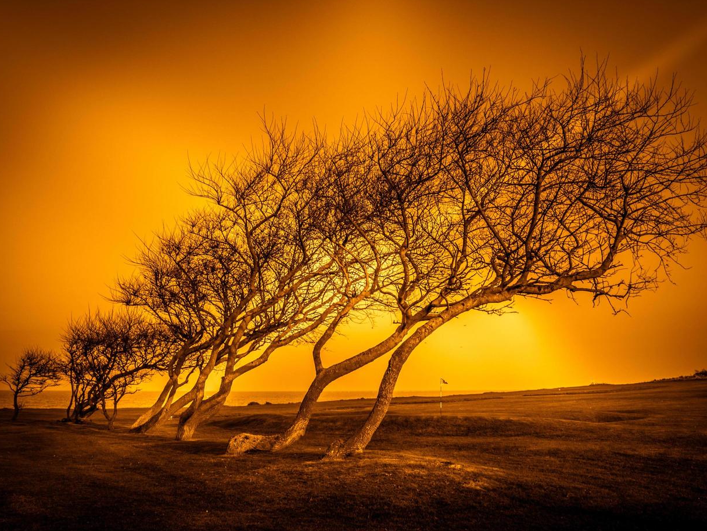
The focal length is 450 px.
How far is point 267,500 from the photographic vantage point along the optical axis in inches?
397

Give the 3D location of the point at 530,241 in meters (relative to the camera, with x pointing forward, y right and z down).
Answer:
(14.06, 5.52, -0.76)

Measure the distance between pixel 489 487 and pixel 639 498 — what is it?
350cm

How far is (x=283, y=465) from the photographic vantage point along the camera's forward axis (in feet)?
43.8

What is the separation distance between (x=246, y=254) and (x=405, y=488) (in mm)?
14978

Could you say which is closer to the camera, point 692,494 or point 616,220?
point 692,494

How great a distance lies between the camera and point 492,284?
15373mm

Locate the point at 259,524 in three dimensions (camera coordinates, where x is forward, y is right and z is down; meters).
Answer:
(8.53, -1.78, 4.92)

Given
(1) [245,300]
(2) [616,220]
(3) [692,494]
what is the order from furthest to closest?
(1) [245,300] → (2) [616,220] → (3) [692,494]

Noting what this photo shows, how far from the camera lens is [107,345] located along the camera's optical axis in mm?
33867

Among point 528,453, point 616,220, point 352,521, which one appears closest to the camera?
point 352,521

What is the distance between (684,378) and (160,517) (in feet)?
222

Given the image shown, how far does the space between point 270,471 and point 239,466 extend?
1592 mm

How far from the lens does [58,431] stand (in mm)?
26249

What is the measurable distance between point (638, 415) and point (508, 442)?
11191 millimetres

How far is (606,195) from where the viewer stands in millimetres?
14017

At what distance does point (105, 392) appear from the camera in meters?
34.8

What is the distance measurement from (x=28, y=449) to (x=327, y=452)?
13.7m

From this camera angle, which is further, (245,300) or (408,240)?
(245,300)

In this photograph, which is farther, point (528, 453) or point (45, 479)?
point (528, 453)

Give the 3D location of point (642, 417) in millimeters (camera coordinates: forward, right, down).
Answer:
(25952, 16719, 8812)

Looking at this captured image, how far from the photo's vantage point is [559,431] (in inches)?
938

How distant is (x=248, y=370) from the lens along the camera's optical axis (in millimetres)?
23369
